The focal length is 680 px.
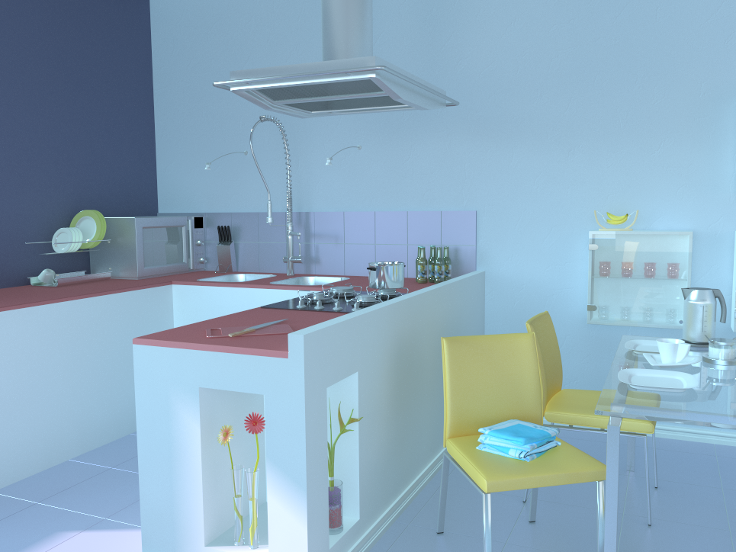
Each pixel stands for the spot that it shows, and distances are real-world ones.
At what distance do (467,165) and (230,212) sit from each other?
1.55 meters

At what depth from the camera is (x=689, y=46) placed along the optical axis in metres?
3.12

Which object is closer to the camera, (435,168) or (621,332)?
(621,332)

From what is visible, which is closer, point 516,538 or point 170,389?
point 170,389

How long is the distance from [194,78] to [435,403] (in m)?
2.63

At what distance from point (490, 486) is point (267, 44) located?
305cm

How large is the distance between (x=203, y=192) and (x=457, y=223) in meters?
1.69

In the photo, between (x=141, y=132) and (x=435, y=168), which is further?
(x=141, y=132)

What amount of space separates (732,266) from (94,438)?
3126 mm

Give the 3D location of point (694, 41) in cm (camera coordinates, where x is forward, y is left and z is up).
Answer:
(312, -151, 108)

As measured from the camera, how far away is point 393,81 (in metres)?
2.41

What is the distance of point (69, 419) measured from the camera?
3118 mm

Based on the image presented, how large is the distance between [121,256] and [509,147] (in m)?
2.22

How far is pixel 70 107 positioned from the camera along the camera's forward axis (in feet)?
12.5

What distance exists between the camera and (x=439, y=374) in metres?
2.94

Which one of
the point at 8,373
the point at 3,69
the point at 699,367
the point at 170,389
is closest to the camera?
the point at 170,389

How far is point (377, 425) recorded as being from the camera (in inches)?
91.3

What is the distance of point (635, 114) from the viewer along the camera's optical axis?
10.6 feet

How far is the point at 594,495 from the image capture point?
2.67 meters

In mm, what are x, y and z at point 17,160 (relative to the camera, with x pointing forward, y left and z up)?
(3511, 1808, 597)

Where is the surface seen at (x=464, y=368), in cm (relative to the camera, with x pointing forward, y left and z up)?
(229, -33, -31)

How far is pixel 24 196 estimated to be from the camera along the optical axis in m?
3.55

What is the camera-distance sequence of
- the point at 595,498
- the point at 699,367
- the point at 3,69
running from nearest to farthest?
the point at 699,367
the point at 595,498
the point at 3,69
